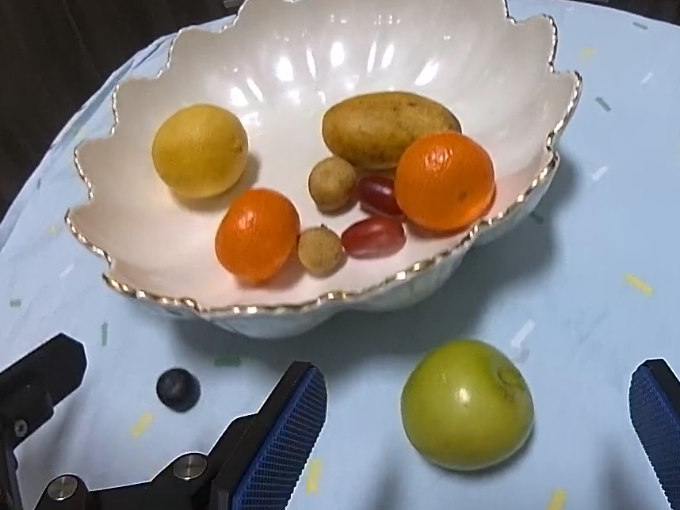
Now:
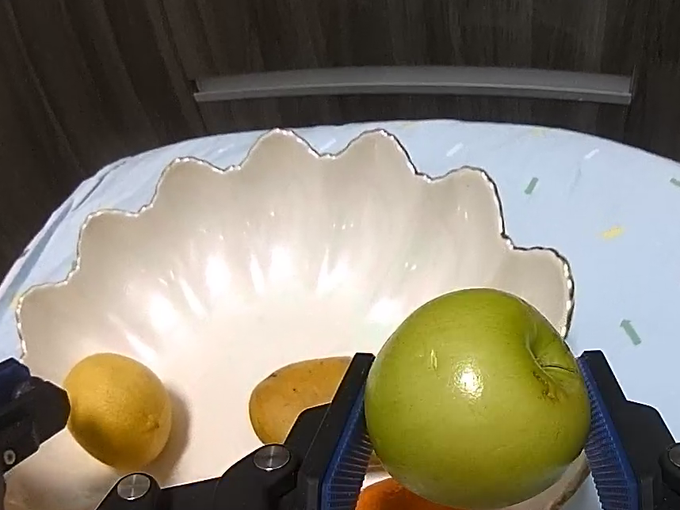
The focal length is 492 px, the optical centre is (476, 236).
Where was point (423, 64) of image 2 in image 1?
out of view
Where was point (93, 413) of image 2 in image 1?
[187, 139]
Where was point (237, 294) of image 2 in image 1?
[299, 86]
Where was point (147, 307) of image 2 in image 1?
[227, 91]
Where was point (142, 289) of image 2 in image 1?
[222, 80]
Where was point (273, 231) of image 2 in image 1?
[332, 39]
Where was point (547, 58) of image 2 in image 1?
out of view
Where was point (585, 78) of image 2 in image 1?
out of view
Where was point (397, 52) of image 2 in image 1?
out of view
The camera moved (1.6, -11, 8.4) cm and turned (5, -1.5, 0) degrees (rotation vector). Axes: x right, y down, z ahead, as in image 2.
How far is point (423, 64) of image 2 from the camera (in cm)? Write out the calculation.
In image 1: out of view, so can't triangulate
Depth by eye ≈ 53.8 cm
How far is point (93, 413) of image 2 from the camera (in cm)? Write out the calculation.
In image 1: (187, 139)
Lens distortion: too large to triangulate
Depth by eye ≈ 15.2 cm
